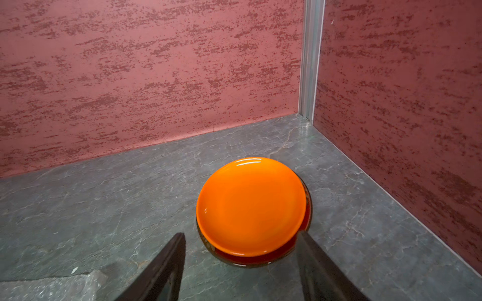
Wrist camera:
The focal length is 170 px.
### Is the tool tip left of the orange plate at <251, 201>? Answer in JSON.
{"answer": true}

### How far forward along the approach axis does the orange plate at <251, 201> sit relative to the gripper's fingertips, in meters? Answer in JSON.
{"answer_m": 0.131}

